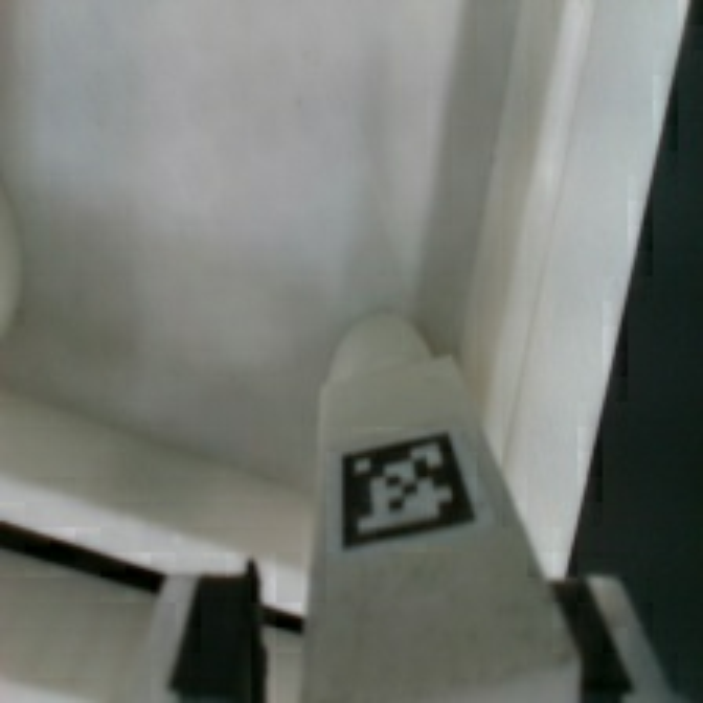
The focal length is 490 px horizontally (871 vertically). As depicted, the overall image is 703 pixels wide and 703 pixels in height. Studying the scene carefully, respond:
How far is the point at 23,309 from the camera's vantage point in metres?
0.13

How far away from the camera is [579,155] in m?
0.11

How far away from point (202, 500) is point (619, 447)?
12.5cm

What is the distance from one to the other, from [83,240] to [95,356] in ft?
0.06

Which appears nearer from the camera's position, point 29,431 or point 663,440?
point 29,431

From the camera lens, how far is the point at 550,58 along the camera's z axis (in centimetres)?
10.6

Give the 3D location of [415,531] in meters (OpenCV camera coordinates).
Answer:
(0.009, 0.016, 0.078)

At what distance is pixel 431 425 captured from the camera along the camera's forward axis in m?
0.10

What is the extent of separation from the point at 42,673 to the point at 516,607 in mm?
117

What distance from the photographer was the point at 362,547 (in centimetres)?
7.7

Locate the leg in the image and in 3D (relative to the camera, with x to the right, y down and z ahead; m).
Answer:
(403, 472), at (0.008, 0.013, 0.088)

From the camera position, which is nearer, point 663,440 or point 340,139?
point 340,139

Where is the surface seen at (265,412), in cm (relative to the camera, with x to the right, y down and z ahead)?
(-2.6, 1.1, 14.2)

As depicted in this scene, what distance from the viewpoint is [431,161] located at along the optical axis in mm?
134

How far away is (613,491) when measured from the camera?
156 millimetres

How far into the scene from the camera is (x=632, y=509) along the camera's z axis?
0.16 meters

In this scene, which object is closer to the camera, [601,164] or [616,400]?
[601,164]

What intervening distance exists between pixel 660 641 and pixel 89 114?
196mm
